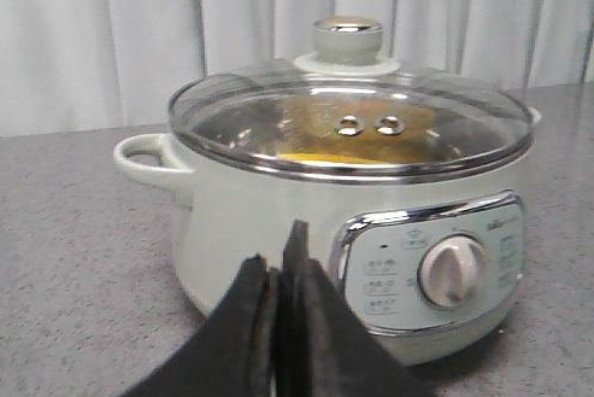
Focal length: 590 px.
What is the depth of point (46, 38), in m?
0.742
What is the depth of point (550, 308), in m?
0.428
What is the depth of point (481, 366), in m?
0.370
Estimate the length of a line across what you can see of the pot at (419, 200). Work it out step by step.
True size: about 23.4 cm
Opposite edges: (159, 134), (523, 225)
Apparent size = sqrt((523 - 159)^2 + (225 - 134)^2) = 375 px
